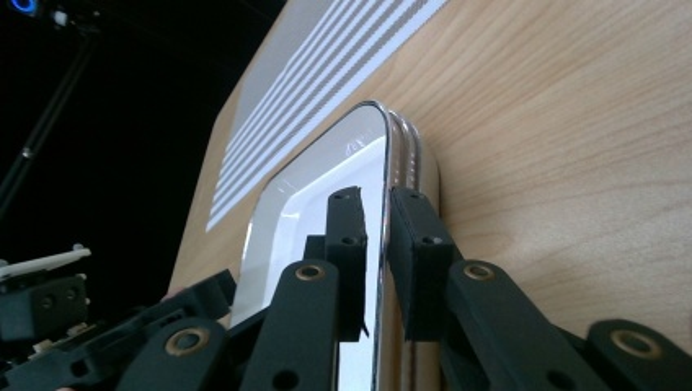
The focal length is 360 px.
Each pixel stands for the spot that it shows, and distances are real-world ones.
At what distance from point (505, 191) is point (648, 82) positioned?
48 mm

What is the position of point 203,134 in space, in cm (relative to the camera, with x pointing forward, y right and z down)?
(123.7, -49.7, -21.3)

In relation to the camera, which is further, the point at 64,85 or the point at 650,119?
the point at 64,85

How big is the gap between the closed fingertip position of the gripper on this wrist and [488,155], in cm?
5.4

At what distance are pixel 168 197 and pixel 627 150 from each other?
1.238 m

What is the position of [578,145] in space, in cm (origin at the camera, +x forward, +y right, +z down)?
(10.5, 7.0, -1.5)

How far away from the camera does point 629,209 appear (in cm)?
9.0

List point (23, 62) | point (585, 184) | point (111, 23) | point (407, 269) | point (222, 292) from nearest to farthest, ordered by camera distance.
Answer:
point (407, 269), point (585, 184), point (222, 292), point (23, 62), point (111, 23)

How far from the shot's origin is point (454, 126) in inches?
6.02

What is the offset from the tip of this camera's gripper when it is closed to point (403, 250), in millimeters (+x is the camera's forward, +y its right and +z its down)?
(-34, 4, 6)

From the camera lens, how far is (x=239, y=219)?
15.38 inches

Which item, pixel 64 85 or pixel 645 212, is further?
pixel 64 85

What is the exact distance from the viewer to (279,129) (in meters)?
0.364

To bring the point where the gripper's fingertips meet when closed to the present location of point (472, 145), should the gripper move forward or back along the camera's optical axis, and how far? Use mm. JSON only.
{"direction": "forward", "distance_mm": 28}

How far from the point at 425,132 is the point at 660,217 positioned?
98mm

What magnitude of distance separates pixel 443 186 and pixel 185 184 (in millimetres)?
1184

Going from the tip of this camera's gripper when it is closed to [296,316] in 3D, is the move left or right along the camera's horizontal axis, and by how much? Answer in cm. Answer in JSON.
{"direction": "left", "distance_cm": 1.7}

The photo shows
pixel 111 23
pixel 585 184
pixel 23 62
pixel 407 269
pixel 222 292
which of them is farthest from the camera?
pixel 111 23

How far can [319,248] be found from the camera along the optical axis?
0.290ft

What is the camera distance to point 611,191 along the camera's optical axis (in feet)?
0.310

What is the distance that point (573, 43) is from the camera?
11.7 cm

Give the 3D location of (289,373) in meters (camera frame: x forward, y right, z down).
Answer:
(0.047, -0.007, 0.024)

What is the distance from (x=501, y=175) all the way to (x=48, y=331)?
0.261 metres

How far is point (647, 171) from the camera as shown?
8.9 centimetres

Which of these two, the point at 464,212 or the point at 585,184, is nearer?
the point at 585,184

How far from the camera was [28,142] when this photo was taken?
977 millimetres

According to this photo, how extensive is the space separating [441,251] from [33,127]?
1.293 meters
